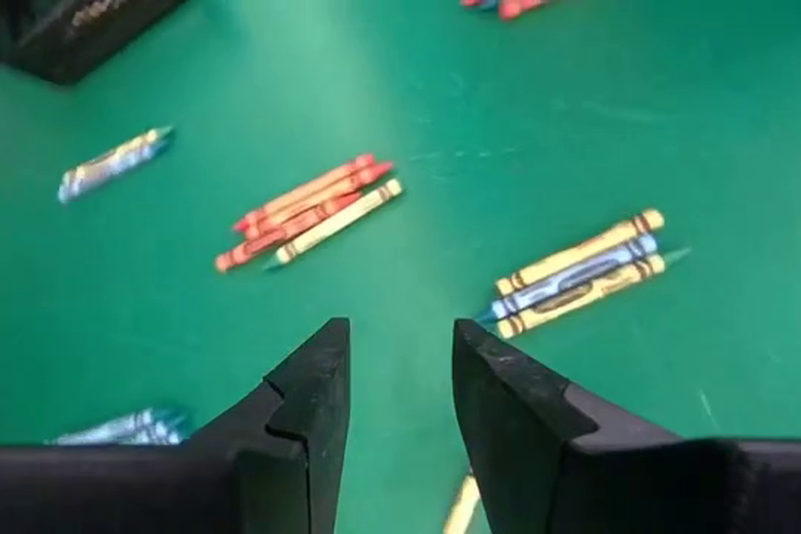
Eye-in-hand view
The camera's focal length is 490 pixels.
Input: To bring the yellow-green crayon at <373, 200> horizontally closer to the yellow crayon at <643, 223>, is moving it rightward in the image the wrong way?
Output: no
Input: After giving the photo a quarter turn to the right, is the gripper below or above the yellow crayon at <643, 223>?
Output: above
